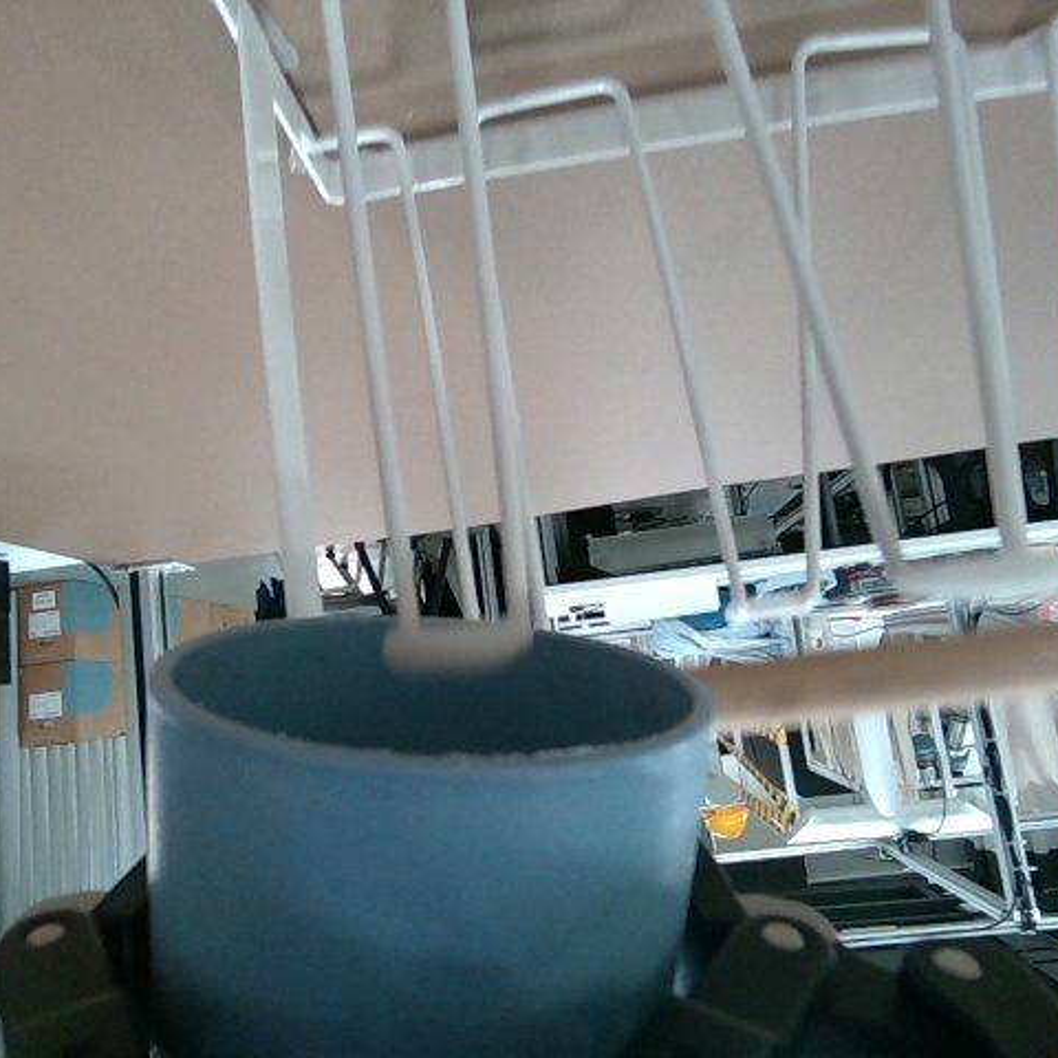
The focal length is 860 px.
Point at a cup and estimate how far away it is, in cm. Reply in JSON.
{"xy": [428, 862], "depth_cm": 8.2}
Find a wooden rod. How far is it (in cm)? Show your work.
Location: (968, 668)
Endpoints: (940, 637), (947, 703)
Size in the image = sqrt((947 - 940)**2 + (703 - 637)**2) = 66 px
Actual size ~ 1.2 cm
Distance from the camera = focal length * actual size / size in the image = 860 * 1.2 / 66 = 15.6 cm
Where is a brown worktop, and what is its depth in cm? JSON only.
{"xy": [23, 289], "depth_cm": 31.6}
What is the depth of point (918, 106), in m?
0.255
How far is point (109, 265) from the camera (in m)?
0.306
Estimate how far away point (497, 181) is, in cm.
28.5
